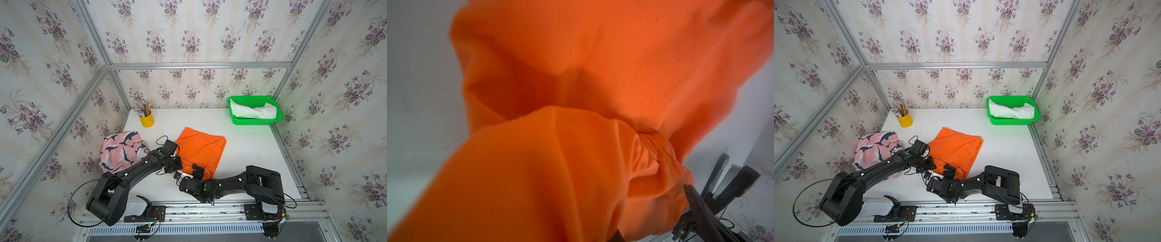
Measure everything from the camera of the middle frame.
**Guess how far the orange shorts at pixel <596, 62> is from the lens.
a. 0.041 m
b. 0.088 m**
b

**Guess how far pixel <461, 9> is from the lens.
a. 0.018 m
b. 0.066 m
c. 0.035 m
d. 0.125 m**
b

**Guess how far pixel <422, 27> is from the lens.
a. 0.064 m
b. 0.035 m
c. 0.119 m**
a

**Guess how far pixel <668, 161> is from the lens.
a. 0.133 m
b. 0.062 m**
a

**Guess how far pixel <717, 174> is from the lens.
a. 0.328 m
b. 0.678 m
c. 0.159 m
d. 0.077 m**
a

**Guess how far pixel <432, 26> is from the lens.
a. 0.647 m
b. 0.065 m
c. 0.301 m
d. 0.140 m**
b

